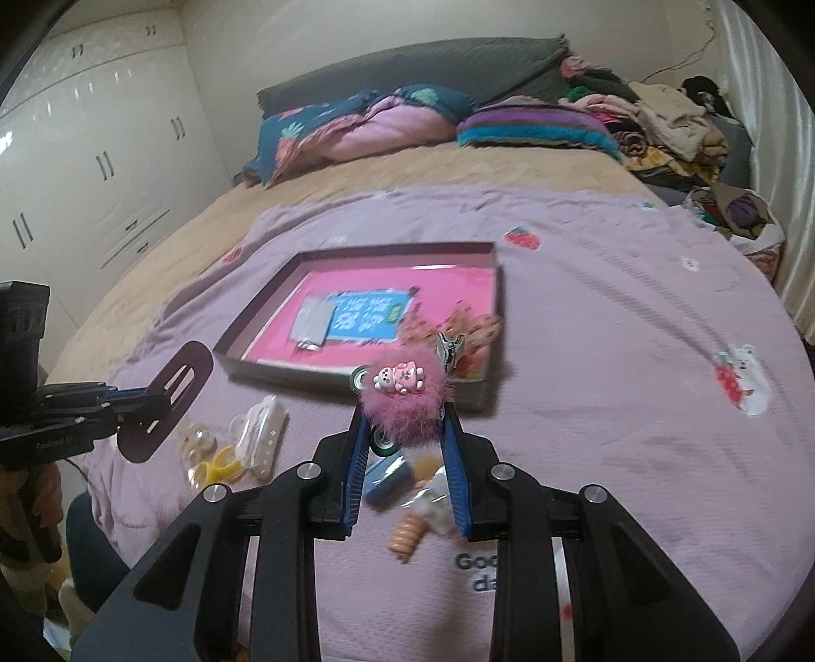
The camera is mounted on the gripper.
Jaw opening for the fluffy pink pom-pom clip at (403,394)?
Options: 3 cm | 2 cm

3 cm

